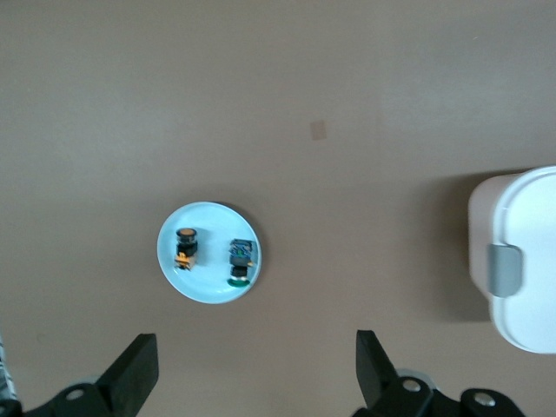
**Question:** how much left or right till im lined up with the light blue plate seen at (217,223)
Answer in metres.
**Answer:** 0.101 m left.

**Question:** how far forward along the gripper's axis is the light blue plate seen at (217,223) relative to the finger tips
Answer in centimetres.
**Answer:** ~42.8 cm.

